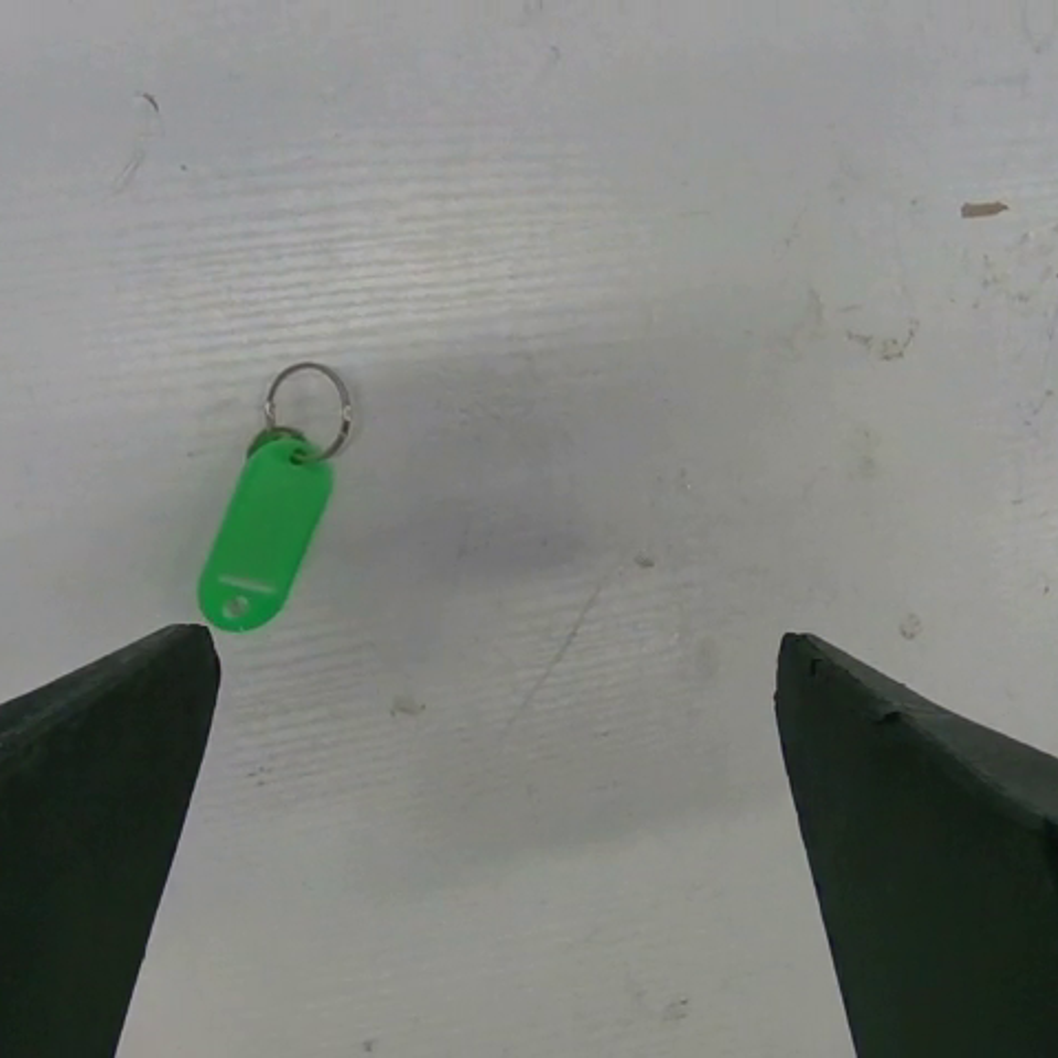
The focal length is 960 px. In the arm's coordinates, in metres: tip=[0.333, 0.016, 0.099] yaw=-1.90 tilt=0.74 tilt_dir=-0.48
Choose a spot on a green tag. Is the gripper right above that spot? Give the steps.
Green tag: at (281, 494)
Spot straight below the gripper: (458, 551)
Error right in the picture ≈ -0.042 m
Error up in the picture ≈ 0.016 m
Picture right, in the arm's axes = (cos(yaw), sin(yaw)) = (cos(-1.90), sin(-1.90)) = (-0.323, -0.946)
Picture up, in the arm's axes = (-sin(yaw), cos(yaw)) = (0.946, -0.323)
Move = error right × picture right + error up × picture up = -0.042 × (-0.323, -0.946) + 0.016 × (0.946, -0.323) = (0.029, 0.035) m
Goal = tip + move = (0.333, 0.016) + (0.029, 0.035) = (0.362, 0.051) m
Length of the move = √(0.029² + 0.035²) = 0.045 m
Lined up (within 0.02 m)? 0.045 ≥ 0.02, so no
